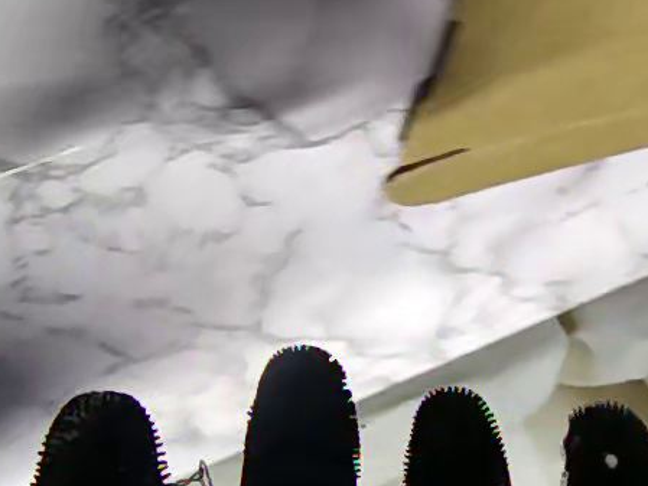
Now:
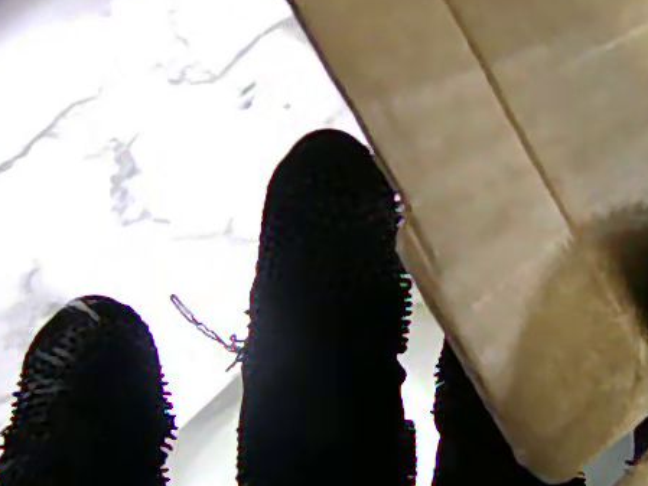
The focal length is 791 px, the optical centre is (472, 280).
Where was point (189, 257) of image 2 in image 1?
[407, 264]
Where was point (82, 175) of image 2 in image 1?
[368, 167]
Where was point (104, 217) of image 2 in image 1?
[366, 206]
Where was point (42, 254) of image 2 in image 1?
[311, 219]
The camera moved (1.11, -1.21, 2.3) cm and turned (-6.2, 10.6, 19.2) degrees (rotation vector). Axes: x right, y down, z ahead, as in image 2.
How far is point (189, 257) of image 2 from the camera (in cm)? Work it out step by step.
Same point in image 1: (407, 264)
Lens distortion: small
Corrected for the turn = (407, 264) rotated by (6.2, -10.6, -19.2) degrees = (241, 226)
Parallax in x = 241 - 189 = 52 px
Pixels from centre = 241 - 472 = -231 px
Depth = (focal length · move right - pixels from centre · move ahead) / parallax = (791 · 1.11 - (-231) · 2.3) / 52 = (878.01 - (-531.3)) / 52 = 1409.31 / 52 = 27.1 cm
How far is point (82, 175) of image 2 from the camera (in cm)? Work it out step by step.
Same point in image 1: (368, 167)
Lens distortion: small
Corrected for the turn = (368, 167) rotated by (6.2, -10.6, -19.2) degrees = (164, 141)
Parallax in x = 164 - 82 = 82 px
Pixels from centre = 164 - 472 = -308 px
Depth = (focal length · move right - pixels from centre · move ahead) / parallax = (791 · 1.11 - (-308) · 2.3) / 82 = (878.01 - (-708.4)) / 82 = 1586.41 / 82 = 19.3 cm
